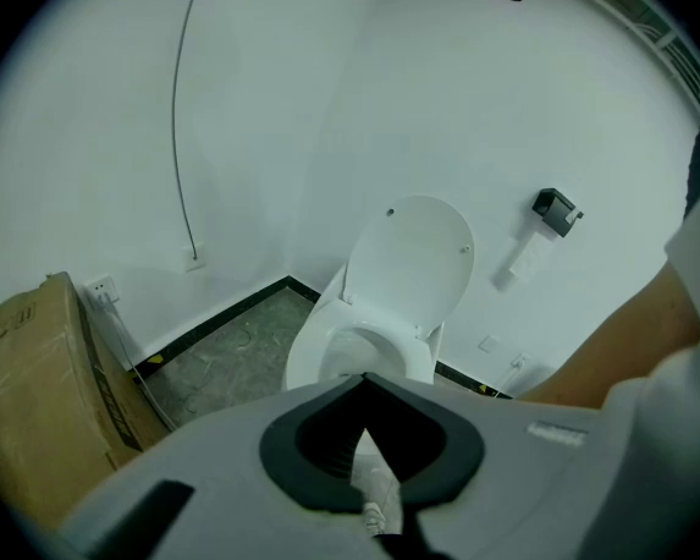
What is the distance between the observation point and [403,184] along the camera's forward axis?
719 millimetres

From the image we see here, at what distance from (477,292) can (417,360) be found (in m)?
0.511

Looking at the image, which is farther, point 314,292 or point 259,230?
point 314,292

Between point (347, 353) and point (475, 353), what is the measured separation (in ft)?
2.489

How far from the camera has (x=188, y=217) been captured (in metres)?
0.466

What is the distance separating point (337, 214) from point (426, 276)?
563 mm

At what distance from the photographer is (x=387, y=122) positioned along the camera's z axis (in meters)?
0.640

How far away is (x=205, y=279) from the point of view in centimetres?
63.7

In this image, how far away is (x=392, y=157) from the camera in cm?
69.2

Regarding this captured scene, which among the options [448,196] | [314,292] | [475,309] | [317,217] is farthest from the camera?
[314,292]

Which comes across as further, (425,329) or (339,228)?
(339,228)

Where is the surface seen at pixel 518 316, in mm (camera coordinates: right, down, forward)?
(808, 166, 686)

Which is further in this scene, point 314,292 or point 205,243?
point 314,292

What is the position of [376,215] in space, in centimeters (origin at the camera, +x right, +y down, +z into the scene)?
(7.8, -19.0, 52.5)

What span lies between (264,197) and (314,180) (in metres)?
0.283

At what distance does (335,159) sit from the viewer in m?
0.790

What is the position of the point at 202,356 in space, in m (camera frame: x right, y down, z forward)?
(-0.637, 0.321, 0.633)

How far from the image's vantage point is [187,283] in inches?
22.08

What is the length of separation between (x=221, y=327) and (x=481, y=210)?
50.22 inches

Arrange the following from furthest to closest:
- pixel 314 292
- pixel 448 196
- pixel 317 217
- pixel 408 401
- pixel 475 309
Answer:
pixel 314 292 → pixel 317 217 → pixel 475 309 → pixel 448 196 → pixel 408 401

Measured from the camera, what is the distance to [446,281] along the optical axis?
510mm

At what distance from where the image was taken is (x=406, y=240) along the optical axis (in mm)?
523

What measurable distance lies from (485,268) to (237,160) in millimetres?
1052
